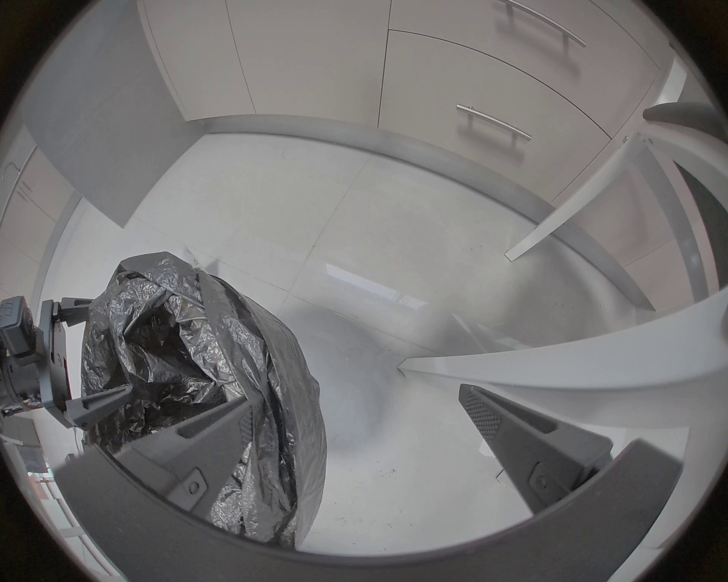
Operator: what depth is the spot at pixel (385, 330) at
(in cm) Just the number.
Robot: 34.1
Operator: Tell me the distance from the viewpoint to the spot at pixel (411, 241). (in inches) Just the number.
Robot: 15.7
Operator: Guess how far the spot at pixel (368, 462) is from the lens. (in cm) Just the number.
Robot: 27.0
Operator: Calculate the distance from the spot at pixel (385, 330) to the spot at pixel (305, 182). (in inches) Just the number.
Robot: 15.8
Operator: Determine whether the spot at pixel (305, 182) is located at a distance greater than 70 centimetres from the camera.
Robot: No
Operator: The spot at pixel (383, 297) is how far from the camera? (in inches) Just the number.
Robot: 14.1
